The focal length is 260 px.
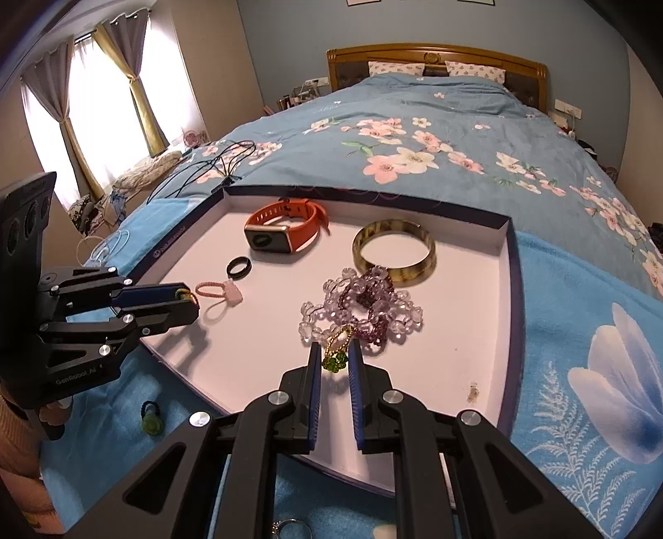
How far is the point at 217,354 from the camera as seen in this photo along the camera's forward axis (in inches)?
5.98

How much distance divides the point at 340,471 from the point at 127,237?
449 millimetres

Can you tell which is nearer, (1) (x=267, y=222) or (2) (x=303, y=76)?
(1) (x=267, y=222)

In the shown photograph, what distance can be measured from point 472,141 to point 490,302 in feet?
2.22

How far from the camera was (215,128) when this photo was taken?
1.91 meters

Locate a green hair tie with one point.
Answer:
(150, 419)

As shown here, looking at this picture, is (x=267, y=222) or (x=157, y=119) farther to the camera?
(x=157, y=119)

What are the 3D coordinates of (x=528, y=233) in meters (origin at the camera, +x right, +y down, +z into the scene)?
(0.275, -0.076, 0.273)

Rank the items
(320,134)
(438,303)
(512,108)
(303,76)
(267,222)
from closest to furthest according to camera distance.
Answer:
(438,303) → (267,222) → (320,134) → (512,108) → (303,76)

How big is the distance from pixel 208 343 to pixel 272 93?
2930 mm

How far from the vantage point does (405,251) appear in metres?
0.18

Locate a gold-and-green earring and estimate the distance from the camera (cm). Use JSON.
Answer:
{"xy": [337, 348], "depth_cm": 12.9}

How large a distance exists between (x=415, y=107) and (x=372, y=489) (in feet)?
3.45

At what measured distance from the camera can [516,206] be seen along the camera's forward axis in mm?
315

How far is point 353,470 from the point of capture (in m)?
0.10

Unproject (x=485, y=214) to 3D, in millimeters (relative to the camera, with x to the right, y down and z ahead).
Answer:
(113, -54, 160)

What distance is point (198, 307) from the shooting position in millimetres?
149

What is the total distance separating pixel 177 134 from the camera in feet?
6.23

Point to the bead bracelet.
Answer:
(365, 307)

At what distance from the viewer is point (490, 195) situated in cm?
33.7
